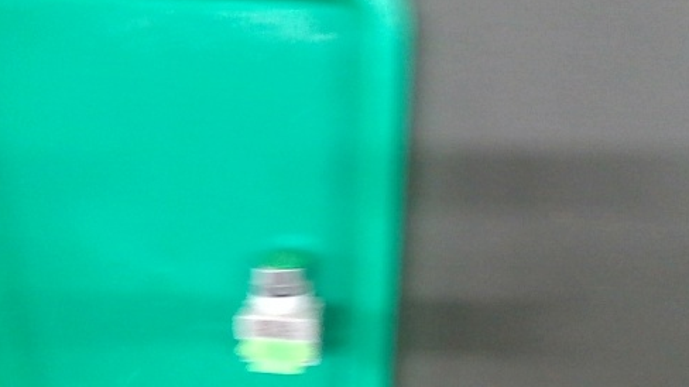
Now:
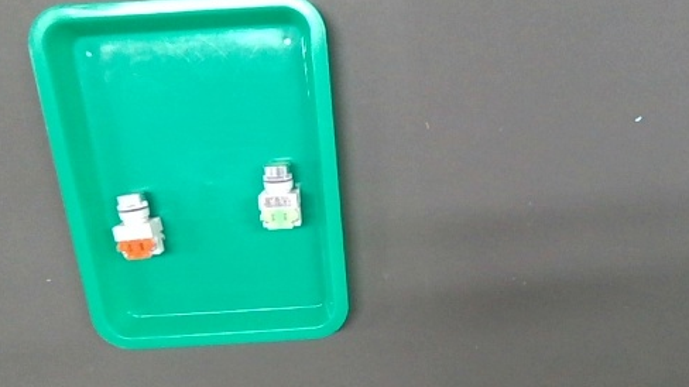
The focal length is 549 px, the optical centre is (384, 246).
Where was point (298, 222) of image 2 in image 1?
[308, 363]
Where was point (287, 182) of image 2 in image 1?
[295, 298]
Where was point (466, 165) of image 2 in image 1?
[617, 291]
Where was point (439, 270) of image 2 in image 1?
out of view
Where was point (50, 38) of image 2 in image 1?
out of view
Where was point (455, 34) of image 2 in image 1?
[647, 58]
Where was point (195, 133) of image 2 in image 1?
[144, 181]
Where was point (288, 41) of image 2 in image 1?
[330, 35]
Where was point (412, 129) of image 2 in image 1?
[535, 219]
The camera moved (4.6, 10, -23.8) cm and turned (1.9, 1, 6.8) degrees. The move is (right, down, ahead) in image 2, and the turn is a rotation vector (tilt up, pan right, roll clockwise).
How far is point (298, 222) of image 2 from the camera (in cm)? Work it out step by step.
In image 1: (308, 363)
Lens distortion: small
Without the rotation = (308, 363) rotated by (-1.9, -1, -6.8) degrees = (313, 391)
Disparity in y = 391 - 222 = 169 px
Pixels from centre = 391 - 246 = 145 px
Depth = (focal length * move down - pixels from centre * move ahead) / disparity = (549 * 10 - 145 * (-23.8)) / 169 = (5490 - (-3451)) / 169 = 8941 / 169 = 52.9 cm
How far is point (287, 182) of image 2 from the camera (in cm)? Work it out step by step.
In image 1: (295, 298)
Lens distortion: small
Without the rotation = (295, 298) rotated by (-1.9, -1, -6.8) degrees = (293, 327)
Disparity in y = 327 - 182 = 145 px
Pixels from centre = 327 - 246 = 81 px
Depth = (focal length * move down - pixels from centre * move ahead) / disparity = (549 * 10 - 81 * (-23.8)) / 145 = (5490 - (-1927.8)) / 145 = 7417.8 / 145 = 51.2 cm
